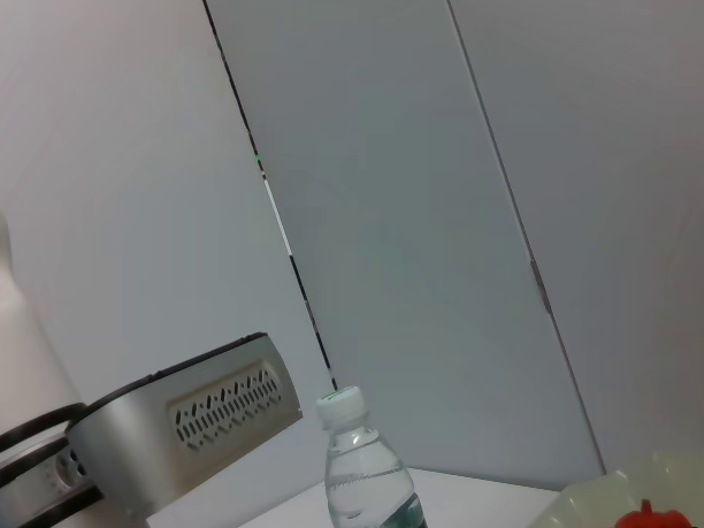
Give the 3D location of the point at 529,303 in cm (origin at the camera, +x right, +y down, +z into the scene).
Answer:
(15.4, 3.4, 60.3)

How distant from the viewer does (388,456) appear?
466 millimetres

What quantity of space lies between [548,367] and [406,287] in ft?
0.609

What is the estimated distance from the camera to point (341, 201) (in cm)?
79.3

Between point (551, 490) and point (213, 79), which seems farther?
point (213, 79)

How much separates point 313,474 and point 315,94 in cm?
47.7

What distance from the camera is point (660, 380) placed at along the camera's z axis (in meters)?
0.520

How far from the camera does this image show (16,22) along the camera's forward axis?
0.803 metres

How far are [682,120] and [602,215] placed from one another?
9.3 cm

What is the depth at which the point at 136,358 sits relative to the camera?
82.2 cm

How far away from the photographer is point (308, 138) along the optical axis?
807mm

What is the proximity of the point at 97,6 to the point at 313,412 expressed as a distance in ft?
1.860

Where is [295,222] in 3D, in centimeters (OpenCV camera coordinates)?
(-7.3, -5.3, 89.2)

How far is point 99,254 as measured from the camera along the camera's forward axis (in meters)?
0.816

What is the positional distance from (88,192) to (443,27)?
0.461 m

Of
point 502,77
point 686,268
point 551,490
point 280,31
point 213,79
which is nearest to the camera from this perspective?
point 686,268

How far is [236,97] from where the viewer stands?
916 mm

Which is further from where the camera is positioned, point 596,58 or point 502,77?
point 502,77

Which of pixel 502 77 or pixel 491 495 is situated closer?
pixel 502 77

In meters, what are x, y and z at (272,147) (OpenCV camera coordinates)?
(-0.101, -0.147, 0.882)

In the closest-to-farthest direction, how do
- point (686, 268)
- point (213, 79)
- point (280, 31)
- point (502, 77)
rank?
point (686, 268) < point (502, 77) < point (280, 31) < point (213, 79)

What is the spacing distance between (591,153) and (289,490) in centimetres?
58.3

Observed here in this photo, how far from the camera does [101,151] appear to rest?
830 millimetres
